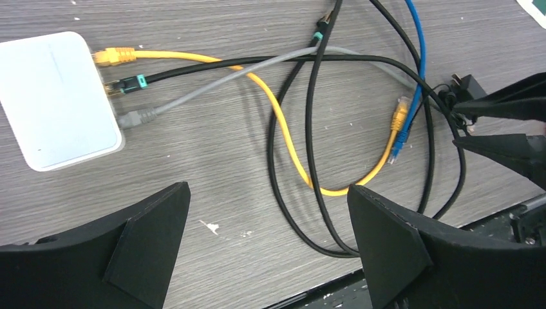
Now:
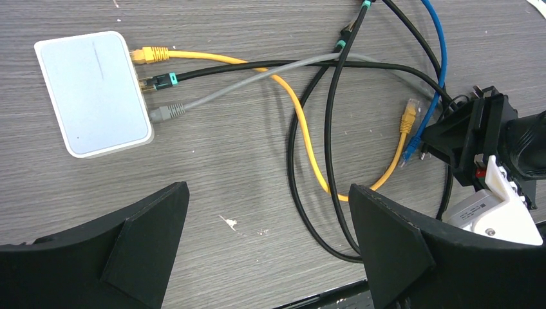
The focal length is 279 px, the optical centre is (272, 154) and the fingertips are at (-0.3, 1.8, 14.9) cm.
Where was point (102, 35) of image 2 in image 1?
[59, 37]
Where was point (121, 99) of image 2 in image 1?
[85, 106]
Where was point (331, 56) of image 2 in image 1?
[309, 50]
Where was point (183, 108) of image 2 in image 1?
[154, 112]
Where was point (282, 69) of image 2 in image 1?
[259, 67]
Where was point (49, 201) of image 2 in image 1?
[13, 219]
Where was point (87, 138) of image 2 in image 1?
[50, 150]
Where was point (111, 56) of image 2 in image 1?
[70, 59]
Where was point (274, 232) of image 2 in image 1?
[258, 233]
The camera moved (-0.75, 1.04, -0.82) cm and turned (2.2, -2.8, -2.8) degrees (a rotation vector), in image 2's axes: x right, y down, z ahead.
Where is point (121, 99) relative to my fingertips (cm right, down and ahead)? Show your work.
Match in image 1: (85, 106)
Lens distortion: small
With the camera's turn undone = (85, 106) rotated by (-2.2, 2.8, 2.8) degrees = (107, 110)
Disparity in x = 107 - 121 = -14 px
Pixels from centre = 107 - 272 = -165 px
Depth = (focal length · move right - pixels from centre · move ahead) / disparity = (279 · (-0.75) - (-165) · (-0.82)) / (-14) = (-209.25 - 135.3) / (-14) = -344.55 / (-14) = 24.6 cm
Right of the camera ≈ -13.5 cm
Down from the camera ≈ -4.9 cm
From the fingertips = (right, down, depth) - fingertips = (-13.5, -4.9, 24.6) - (-0.3, 1.8, 14.9) = (-13.2, -6.7, 9.7) cm
Is that point where the fingertips would close? no
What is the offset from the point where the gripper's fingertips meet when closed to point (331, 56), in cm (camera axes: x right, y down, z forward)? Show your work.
Match in image 1: (309, 50)
Lens distortion: small
With the camera's turn undone = (309, 50) rotated by (-2.2, 2.8, 2.8) degrees = (327, 63)
Disparity in y = 63 - 56 = 7 px, too small to triangulate
Estimated depth ≈ 30.8 cm
Right of the camera = (x - centre x) · depth / focal length = (331 - 272) · 30.8 / 279 = 6.5 cm
Down from the camera = (y - centre y) · depth / focal length = (56 - 154) · 30.8 / 279 = -10.8 cm
From the fingertips = (right, down, depth) - fingertips = (6.5, -10.8, 30.8) - (-0.3, 1.8, 14.9) = (6.8, -12.6, 15.9) cm
Is that point where the fingertips would close? no
